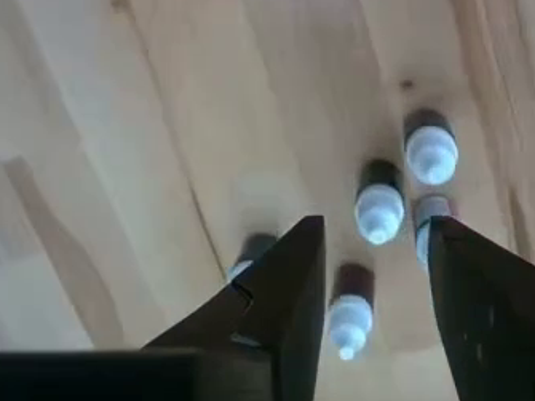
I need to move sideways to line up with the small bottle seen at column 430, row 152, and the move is 0.8 in to the right.
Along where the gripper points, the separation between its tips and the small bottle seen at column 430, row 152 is 2.7 in.
